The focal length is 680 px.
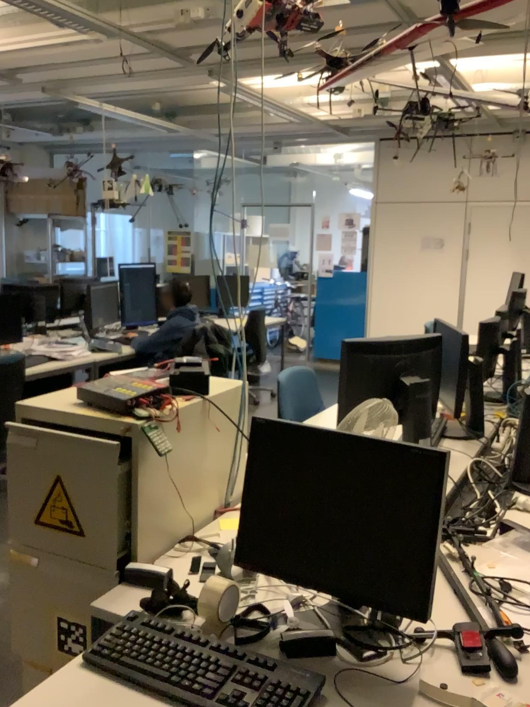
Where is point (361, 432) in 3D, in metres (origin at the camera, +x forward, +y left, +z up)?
(1.87, -0.26, -0.22)

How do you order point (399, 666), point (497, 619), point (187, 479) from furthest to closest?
1. point (187, 479)
2. point (497, 619)
3. point (399, 666)

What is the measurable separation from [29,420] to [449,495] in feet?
4.74

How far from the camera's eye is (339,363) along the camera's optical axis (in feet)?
8.36

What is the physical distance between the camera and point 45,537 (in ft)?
5.90

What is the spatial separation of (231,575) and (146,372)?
62 centimetres

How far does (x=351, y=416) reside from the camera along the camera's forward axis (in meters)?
2.04

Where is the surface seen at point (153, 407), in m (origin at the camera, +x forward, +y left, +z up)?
(1.83, 0.30, -0.14)

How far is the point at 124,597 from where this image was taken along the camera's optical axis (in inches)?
62.7

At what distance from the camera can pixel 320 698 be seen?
1262 mm

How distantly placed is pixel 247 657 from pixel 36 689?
39 cm

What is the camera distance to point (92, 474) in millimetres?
1736

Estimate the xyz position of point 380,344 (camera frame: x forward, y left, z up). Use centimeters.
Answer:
(258, -44, 4)

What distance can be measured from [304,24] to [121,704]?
217cm

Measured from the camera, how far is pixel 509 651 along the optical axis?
1411mm

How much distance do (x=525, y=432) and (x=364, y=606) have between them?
128 cm

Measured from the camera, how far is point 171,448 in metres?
1.86

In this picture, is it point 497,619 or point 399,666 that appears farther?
point 497,619

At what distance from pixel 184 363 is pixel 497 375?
2.40 meters

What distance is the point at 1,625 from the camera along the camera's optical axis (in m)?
2.75

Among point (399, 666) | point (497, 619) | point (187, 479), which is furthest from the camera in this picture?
point (187, 479)
